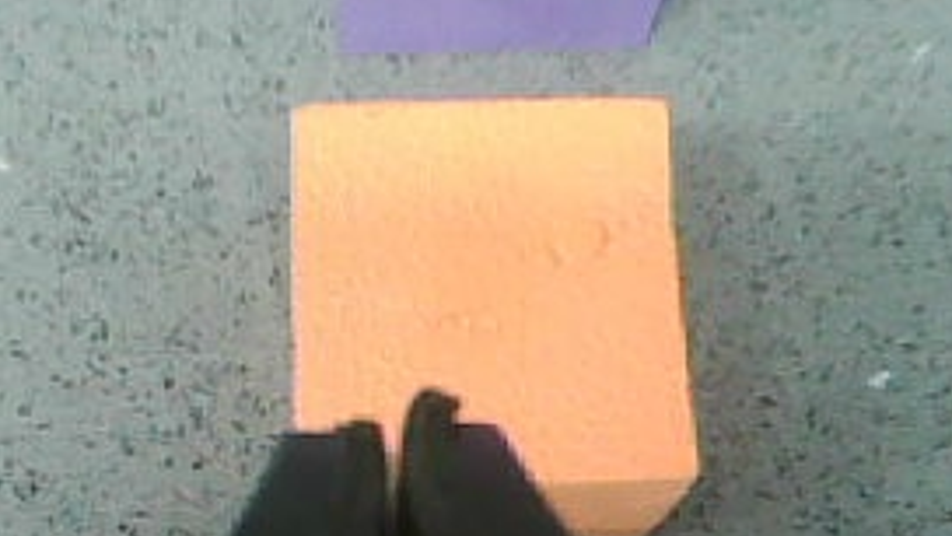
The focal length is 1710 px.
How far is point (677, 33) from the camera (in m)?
0.338
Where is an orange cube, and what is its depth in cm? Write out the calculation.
Position in the image: (481, 246)
Endpoints: (296, 326), (681, 317)
Apparent size = √((681 - 296)² + (326 - 317)²) = 385 px
Physical size ≈ 5.7 cm
Distance = focal length × physical size / apparent size = 1710 × 5.7 / 385 = 25.3 cm
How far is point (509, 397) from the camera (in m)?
0.252
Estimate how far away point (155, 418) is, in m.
0.309
